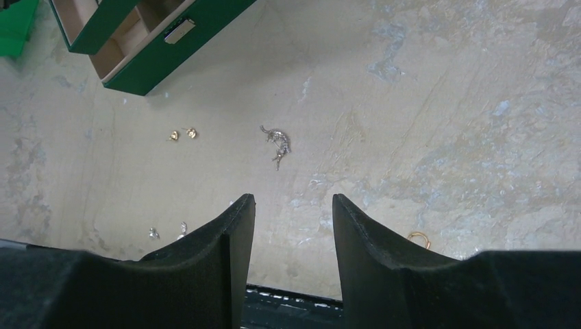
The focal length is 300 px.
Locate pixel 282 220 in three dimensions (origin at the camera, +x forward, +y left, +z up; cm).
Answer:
(34.3, 1.5, -5.8)

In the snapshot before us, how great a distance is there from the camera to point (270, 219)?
347mm

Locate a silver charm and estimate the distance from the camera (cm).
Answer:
(283,140), 33.6 cm

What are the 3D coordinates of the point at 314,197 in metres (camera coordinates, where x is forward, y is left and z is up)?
(0.329, -0.021, -0.031)

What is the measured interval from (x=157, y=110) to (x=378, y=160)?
288mm

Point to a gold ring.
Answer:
(418, 238)

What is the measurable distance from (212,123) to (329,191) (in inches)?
6.53

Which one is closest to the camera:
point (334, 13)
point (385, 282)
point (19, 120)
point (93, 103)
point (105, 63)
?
point (385, 282)

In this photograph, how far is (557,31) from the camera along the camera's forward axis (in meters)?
0.254

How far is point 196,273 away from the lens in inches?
2.49

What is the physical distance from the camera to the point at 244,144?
0.352 meters

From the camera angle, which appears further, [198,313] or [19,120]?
[19,120]

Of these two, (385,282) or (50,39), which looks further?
(50,39)

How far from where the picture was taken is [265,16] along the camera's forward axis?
33.6 cm

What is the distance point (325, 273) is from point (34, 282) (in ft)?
1.054

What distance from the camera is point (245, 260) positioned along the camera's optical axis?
120 mm

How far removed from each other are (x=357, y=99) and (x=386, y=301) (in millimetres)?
270

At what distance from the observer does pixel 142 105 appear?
39.7 cm

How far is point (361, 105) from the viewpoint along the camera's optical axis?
0.308 m
